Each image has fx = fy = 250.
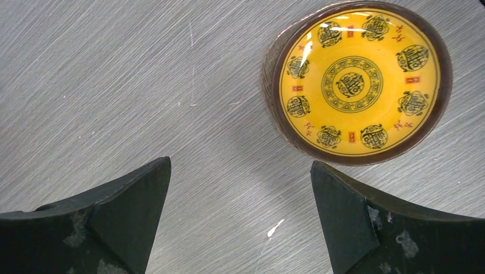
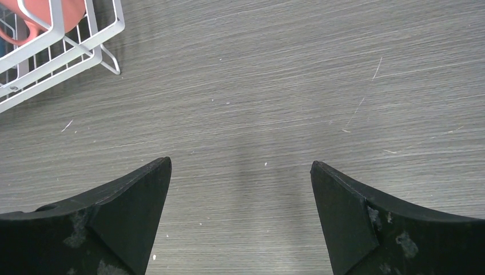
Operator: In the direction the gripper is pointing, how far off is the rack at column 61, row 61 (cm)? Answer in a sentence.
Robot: Looking down the gripper's axis, the fingertips are behind the rack at column 61, row 61 by 19.0 cm.
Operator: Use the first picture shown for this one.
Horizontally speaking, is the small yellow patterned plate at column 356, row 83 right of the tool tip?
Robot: Yes
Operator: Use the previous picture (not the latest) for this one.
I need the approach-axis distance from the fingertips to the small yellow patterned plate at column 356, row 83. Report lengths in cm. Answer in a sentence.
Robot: The fingertips would draw even with the small yellow patterned plate at column 356, row 83 after a forward move of 10.9 cm.
